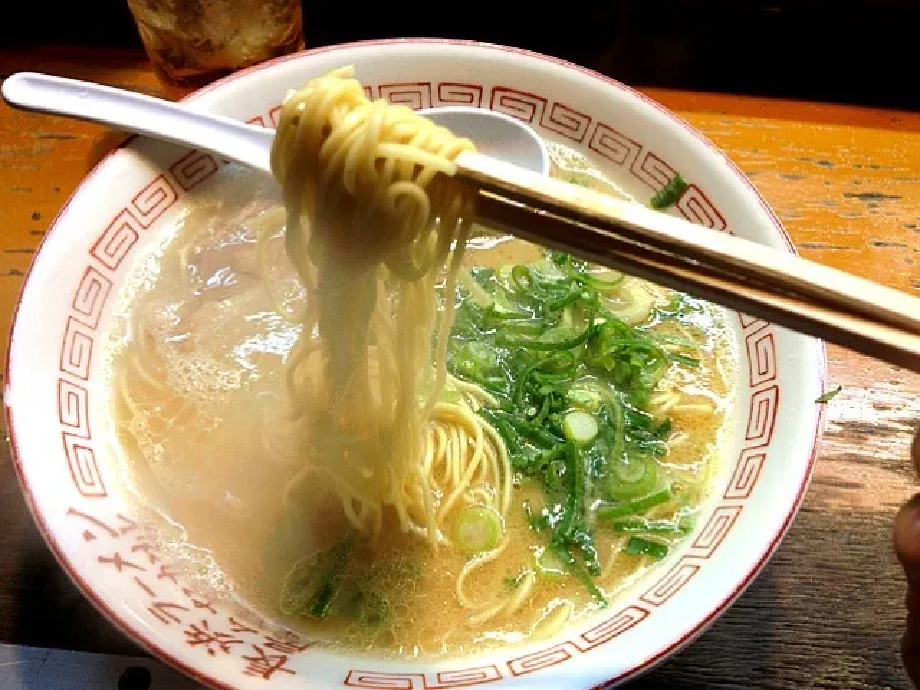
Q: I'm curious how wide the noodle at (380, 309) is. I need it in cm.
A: I'd estimate 3.7 centimetres.
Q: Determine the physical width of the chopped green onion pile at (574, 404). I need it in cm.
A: It's about 5.5 centimetres across.
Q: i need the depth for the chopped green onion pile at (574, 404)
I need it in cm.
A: Its depth is about 31.2 centimetres.
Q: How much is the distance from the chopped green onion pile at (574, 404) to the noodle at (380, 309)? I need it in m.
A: About 0.063 metres.
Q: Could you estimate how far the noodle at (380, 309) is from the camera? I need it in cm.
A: That's 27.7 centimetres.
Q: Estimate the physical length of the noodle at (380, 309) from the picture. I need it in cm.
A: Somewhere around 10.3 centimetres.
